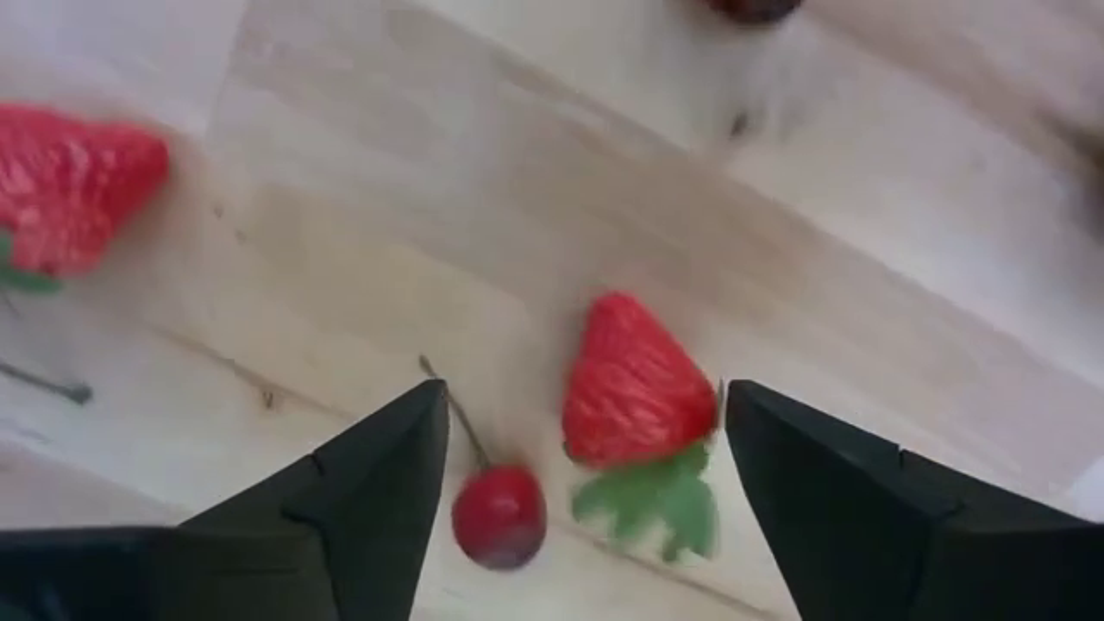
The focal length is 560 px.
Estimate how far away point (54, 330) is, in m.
0.125
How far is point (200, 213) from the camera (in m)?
0.117
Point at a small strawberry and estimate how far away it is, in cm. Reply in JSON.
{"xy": [642, 397], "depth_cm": 10.6}
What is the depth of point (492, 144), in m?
0.113
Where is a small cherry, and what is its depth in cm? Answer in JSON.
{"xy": [501, 514], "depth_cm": 12.3}
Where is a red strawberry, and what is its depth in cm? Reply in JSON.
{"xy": [81, 169], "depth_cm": 9.7}
